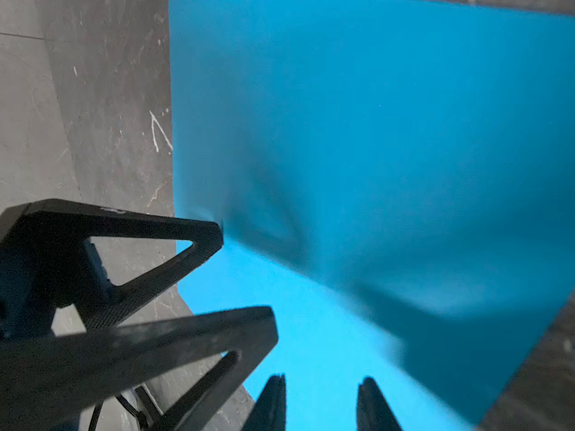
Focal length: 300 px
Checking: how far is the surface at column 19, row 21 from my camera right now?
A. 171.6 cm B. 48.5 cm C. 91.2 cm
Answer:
B
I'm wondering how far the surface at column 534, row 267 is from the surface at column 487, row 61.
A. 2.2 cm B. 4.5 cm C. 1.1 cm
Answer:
B
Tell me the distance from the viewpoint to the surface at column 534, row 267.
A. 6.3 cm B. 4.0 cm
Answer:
A
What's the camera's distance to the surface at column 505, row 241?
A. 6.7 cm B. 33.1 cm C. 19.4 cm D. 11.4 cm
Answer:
A
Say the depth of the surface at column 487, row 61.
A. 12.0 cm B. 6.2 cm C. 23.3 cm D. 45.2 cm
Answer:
B
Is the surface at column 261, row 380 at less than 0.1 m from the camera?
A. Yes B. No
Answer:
B
